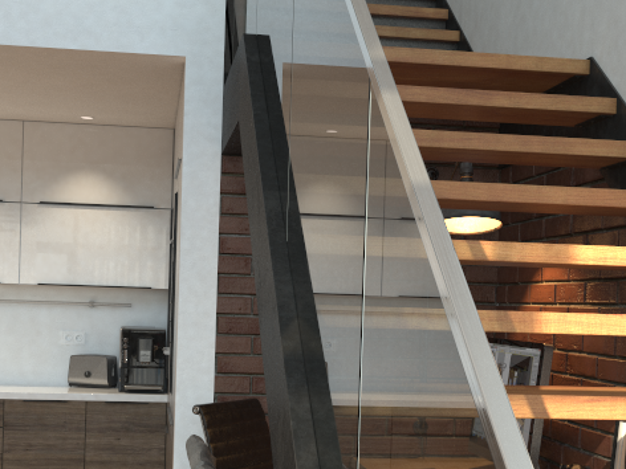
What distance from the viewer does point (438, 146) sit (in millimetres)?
3477

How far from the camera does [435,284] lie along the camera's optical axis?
1.34 meters

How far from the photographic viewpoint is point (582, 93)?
413 centimetres

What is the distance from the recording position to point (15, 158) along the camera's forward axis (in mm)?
6861

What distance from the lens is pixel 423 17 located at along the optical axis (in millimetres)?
6110

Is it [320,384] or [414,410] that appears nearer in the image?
[414,410]

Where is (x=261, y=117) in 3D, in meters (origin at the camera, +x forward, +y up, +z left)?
(3.40, 0.33, 0.15)

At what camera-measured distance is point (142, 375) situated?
266 inches

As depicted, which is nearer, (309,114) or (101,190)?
(309,114)

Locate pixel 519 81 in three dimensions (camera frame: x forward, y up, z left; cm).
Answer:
(425, 54, -74)

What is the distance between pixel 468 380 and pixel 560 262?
1887 millimetres

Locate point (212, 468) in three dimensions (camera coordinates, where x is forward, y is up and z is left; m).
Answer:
(2.84, -0.57, 0.24)

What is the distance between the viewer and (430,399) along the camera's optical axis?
134 centimetres

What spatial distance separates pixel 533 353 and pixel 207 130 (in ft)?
5.59

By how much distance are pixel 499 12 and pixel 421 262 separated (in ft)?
13.1

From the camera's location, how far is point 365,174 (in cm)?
182

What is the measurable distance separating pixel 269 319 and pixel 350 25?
2.99 ft

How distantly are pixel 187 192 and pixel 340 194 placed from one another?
2910 millimetres

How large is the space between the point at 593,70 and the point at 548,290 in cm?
85

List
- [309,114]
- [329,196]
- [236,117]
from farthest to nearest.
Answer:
[236,117]
[309,114]
[329,196]

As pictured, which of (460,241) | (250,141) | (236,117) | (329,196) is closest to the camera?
(329,196)

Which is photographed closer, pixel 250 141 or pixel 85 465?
pixel 250 141

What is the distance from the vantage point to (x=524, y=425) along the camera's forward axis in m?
4.05
